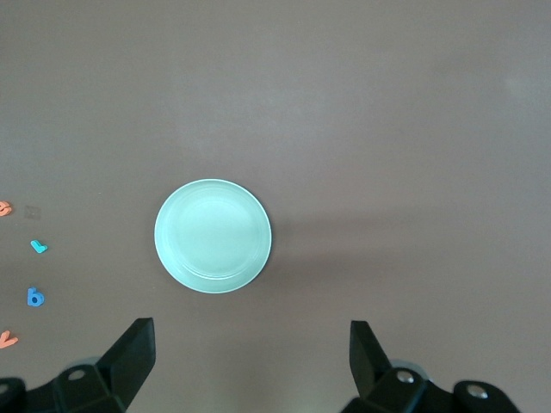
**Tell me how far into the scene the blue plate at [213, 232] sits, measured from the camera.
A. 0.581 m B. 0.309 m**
A

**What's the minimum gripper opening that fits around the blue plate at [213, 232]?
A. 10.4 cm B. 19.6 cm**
B

